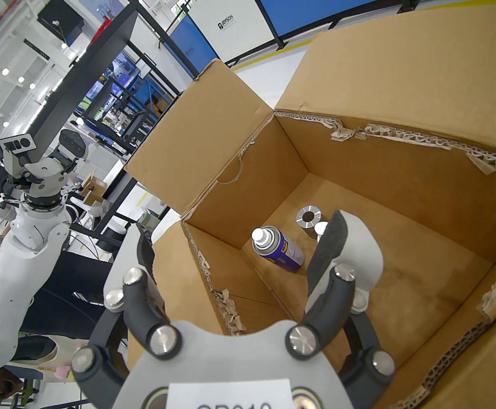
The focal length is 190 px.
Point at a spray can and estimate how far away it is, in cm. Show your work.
Pixel: (278, 248)
Opposite edges: (269, 261), (285, 236)
Apparent size = √((285 − 269)² + (261 − 236)²) = 30 px
Actual size ≈ 3.9 cm
Distance = focal length × actual size / apparent size = 190 × 3.9 / 30 = 24.7 cm
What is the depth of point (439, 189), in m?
0.165
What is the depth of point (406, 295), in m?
0.213
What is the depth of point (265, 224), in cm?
39.2
